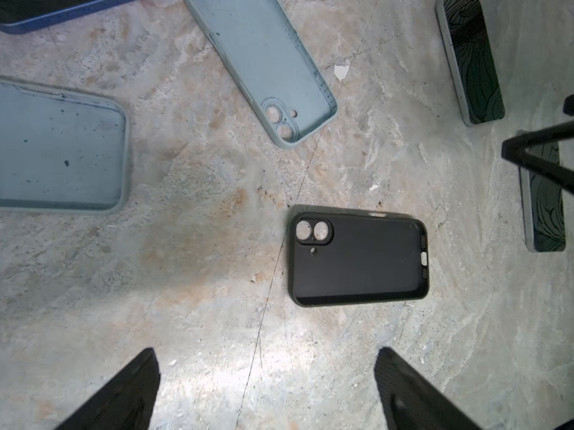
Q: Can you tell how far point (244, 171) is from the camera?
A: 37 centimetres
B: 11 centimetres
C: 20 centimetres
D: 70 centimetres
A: C
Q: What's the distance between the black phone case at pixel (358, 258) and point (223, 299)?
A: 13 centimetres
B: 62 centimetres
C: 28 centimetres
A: A
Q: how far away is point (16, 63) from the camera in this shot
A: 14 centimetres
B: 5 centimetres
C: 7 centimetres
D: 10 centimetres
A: A
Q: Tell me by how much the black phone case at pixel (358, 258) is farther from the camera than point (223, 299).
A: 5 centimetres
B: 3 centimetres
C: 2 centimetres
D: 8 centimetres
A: A
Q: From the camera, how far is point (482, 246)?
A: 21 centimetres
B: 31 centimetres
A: B
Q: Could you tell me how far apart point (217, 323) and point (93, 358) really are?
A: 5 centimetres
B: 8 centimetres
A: B
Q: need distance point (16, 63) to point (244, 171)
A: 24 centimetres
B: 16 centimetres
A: B
